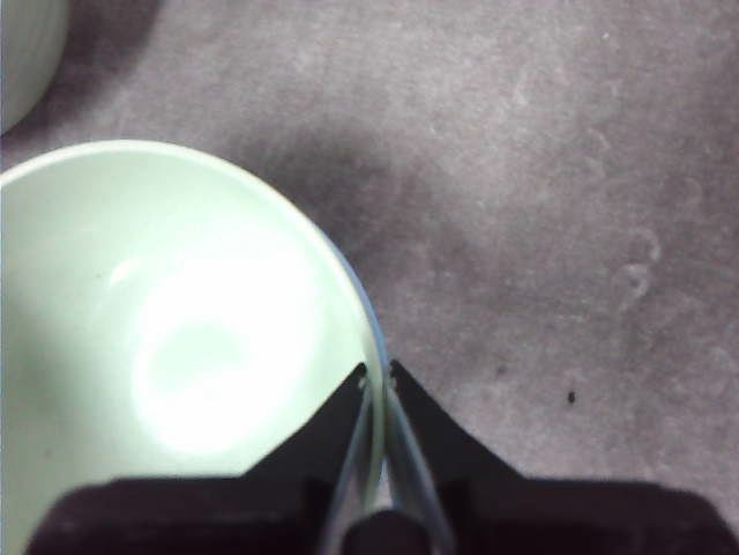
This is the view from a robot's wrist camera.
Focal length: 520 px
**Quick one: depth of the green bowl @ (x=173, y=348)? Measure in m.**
about 0.175 m

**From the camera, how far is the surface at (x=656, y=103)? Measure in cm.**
about 18.0 cm

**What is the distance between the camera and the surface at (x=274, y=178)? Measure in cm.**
about 20.5 cm

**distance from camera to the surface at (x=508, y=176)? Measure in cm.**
about 18.7 cm

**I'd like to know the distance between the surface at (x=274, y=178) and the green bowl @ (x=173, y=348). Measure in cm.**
about 7.5 cm

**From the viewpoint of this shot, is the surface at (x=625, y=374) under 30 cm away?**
yes

